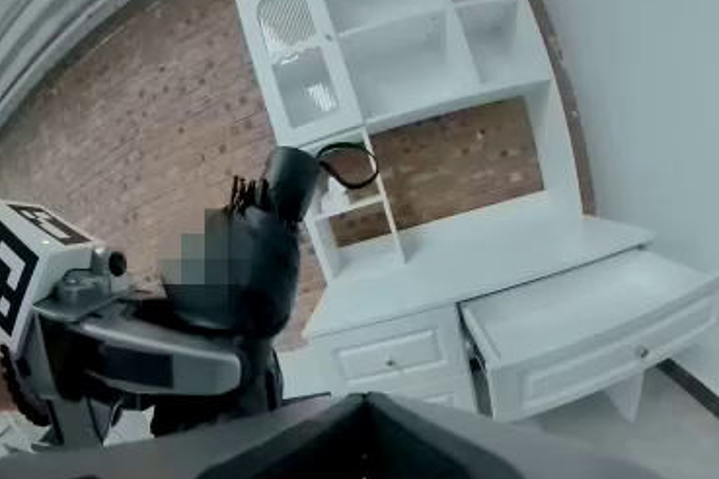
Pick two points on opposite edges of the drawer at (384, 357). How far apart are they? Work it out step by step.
Real size ≈ 36.2 cm
Endpoints: (328, 370), (459, 340)
Size in pixels = √((459 − 328)² + (370 − 340)²) = 134 px
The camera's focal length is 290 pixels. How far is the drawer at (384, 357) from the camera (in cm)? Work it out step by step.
Distance from the camera = focal length × real size / size in pixels = 290 × 36.2 / 134 = 78.3 cm
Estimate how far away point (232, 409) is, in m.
0.15
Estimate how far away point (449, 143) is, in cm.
124.2
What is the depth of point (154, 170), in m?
1.34
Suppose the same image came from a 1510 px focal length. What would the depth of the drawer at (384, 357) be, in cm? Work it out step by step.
Distance from the camera = focal length × real size / size in pixels = 1510 × 36.2 / 134 = 407.9 cm
